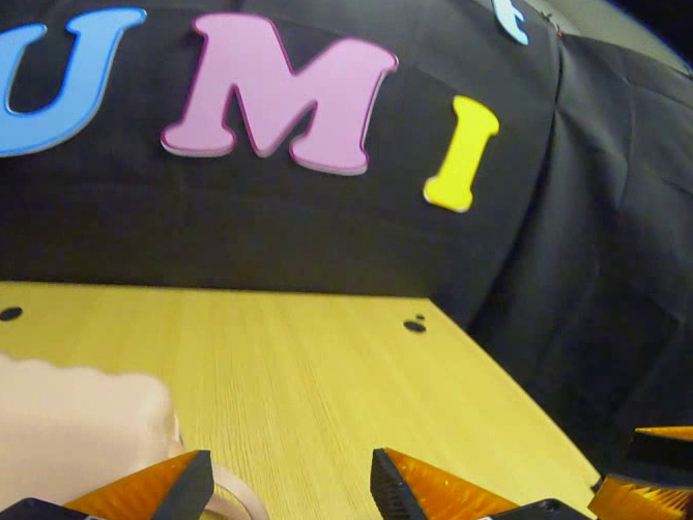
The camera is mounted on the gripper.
The estimated distance from the wooden table at [308, 383] to the point at [99, 219] is 47.2 cm.
The depth at the wooden table at [308, 383] is 49.8 cm.
Out of the point at [282, 91] and the point at [232, 218], the one further from the camera is the point at [232, 218].
